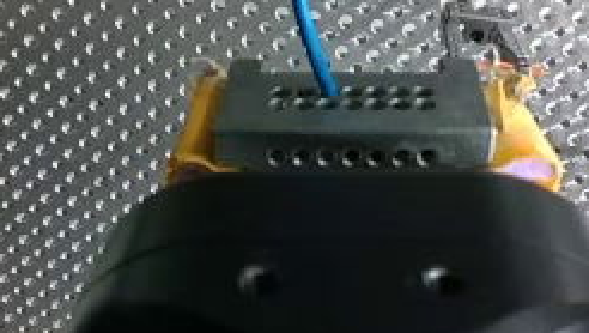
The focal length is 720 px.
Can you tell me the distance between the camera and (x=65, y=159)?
1.690ft

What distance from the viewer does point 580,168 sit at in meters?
0.479

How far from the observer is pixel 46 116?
50.0 centimetres

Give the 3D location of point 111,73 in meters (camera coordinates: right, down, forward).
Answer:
(-0.120, -0.062, 0.479)

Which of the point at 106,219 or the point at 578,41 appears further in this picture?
the point at 106,219

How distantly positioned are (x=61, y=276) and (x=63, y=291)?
0.015m

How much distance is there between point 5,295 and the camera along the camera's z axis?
58.8 cm

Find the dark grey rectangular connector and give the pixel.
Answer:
[355, 113]

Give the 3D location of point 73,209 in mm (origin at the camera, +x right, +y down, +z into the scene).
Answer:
(-162, 32, 536)

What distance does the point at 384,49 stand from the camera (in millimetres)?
452

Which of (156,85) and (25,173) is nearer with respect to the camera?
(156,85)

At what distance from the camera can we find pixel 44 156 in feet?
1.693

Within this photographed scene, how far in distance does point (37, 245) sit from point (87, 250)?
0.038m

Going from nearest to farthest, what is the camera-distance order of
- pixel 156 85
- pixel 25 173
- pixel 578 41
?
1. pixel 578 41
2. pixel 156 85
3. pixel 25 173

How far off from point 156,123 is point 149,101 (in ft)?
0.053

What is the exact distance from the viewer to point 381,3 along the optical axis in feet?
1.435

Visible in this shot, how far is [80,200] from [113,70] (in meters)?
0.108

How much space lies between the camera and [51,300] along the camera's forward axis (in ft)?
1.918
